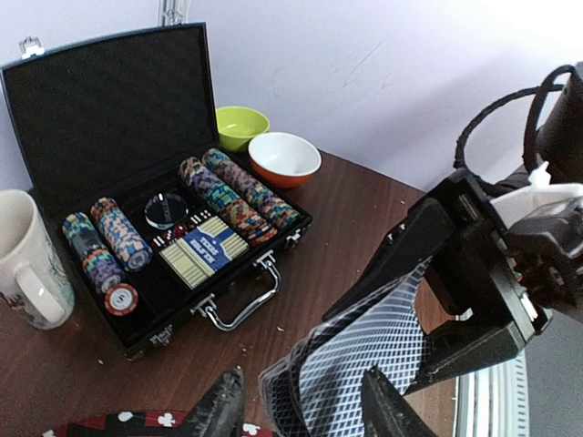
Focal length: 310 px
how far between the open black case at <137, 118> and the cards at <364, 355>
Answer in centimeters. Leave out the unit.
40.9
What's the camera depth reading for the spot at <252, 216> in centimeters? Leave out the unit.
38.8
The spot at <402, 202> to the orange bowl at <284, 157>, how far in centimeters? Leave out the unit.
23.7
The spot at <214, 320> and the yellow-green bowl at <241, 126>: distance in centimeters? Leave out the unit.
39.0
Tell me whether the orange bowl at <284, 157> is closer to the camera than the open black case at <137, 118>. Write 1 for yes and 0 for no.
0
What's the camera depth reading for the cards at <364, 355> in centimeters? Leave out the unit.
11.3
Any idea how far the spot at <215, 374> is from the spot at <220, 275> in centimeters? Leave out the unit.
10.8
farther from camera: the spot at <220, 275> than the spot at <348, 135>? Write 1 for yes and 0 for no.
0
